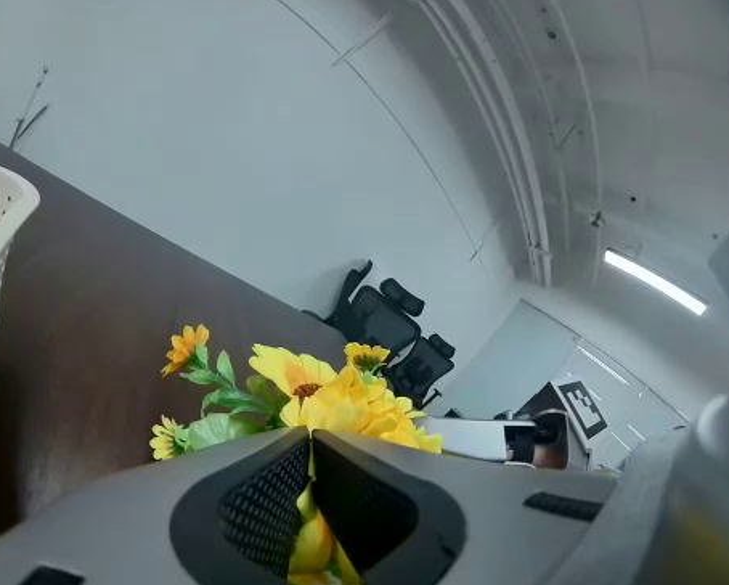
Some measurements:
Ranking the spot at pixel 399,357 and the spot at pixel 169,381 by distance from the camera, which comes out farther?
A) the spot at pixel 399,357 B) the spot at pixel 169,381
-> A
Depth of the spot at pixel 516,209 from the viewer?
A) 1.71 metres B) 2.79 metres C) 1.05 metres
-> B
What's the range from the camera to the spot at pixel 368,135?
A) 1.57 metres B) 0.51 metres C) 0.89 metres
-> A
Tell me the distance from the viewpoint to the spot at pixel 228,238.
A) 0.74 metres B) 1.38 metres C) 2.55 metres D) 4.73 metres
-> B
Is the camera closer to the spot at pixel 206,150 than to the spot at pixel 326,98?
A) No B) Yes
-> B
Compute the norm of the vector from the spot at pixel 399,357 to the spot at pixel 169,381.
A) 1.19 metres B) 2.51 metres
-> B
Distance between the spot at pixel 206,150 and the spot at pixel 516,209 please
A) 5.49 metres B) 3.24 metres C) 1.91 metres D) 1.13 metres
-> B
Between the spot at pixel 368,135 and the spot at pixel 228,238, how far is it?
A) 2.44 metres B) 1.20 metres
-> B
